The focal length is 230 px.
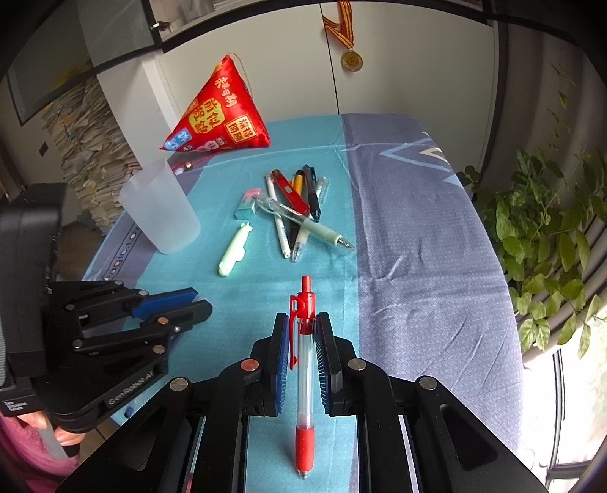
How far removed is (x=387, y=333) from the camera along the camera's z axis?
15.9cm

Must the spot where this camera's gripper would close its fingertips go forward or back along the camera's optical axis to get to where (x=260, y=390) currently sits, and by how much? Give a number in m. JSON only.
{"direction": "back", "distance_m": 0.058}

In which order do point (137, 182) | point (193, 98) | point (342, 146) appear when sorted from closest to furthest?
point (137, 182) < point (342, 146) < point (193, 98)

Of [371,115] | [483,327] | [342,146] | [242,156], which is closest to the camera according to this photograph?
[483,327]

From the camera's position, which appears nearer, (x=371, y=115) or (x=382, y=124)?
(x=382, y=124)

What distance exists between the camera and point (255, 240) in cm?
24.3

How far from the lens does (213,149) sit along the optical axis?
39.4 centimetres

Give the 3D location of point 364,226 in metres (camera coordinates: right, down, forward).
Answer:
(0.063, -0.032, 0.225)

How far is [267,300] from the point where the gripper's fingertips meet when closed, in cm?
7.2

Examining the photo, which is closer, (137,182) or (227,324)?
(227,324)

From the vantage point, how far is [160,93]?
51.2 cm

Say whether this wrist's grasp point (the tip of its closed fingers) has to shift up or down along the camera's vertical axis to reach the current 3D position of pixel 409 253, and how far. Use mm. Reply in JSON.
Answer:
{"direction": "up", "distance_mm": 42}

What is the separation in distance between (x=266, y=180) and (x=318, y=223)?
13.9 cm

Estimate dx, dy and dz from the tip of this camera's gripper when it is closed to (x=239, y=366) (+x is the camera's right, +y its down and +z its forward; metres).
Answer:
(-0.023, 0.002, -0.053)

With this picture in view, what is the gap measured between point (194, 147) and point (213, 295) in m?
0.318

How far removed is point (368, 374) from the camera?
0.071 meters

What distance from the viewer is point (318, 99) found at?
56.9 cm

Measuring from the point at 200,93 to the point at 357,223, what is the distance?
36.4cm

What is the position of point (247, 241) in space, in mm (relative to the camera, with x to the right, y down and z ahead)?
(-57, -19, 244)

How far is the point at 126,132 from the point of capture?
591 millimetres

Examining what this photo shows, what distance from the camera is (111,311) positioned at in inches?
4.86

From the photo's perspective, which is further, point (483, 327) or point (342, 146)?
point (342, 146)

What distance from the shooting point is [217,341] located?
0.585 ft

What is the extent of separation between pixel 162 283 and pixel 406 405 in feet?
0.833

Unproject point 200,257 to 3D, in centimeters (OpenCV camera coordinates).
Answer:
(-11.2, -0.2, 24.3)

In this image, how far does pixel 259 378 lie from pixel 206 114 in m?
0.412

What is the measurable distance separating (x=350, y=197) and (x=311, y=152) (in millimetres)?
129
